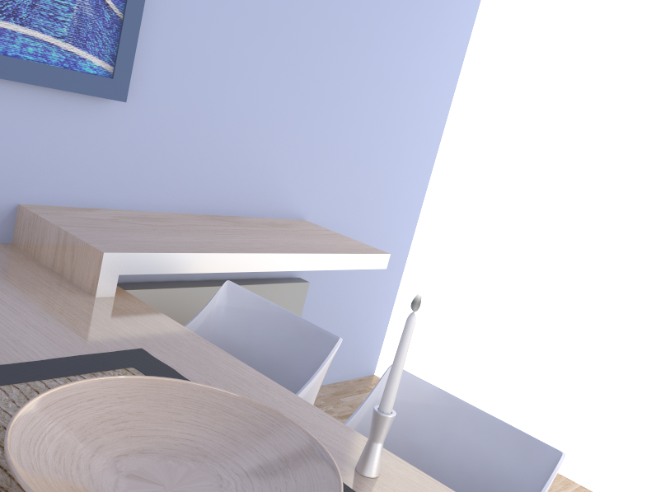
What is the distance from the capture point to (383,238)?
3621mm

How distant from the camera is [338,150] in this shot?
315 centimetres

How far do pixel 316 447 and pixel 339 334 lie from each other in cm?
240

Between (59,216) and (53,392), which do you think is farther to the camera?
(59,216)

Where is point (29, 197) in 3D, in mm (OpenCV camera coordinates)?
(-886, -145, 2135)

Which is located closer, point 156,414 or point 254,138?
point 156,414

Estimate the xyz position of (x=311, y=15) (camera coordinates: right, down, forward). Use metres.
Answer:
(-0.06, -0.87, 2.78)

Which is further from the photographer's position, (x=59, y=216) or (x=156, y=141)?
(x=156, y=141)

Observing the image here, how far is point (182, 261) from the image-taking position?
2051 mm

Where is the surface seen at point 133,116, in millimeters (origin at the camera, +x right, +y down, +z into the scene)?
(-623, -414, 2323)

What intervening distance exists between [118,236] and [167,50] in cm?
68

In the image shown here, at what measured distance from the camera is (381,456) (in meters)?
1.31

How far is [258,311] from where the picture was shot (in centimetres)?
204

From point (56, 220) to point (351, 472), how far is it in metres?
1.19

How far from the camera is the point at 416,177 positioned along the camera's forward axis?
12.0 ft

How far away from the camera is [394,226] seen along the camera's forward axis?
3.66 m

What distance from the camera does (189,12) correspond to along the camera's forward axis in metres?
2.37

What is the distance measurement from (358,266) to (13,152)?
1255 millimetres

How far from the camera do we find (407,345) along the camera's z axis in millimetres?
1271

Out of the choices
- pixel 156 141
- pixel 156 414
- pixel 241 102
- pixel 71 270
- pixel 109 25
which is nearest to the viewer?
pixel 156 414

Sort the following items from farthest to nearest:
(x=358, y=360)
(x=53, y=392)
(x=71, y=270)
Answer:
(x=358, y=360) > (x=71, y=270) > (x=53, y=392)

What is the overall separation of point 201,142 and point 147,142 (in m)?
0.23

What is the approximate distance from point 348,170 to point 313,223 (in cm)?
32
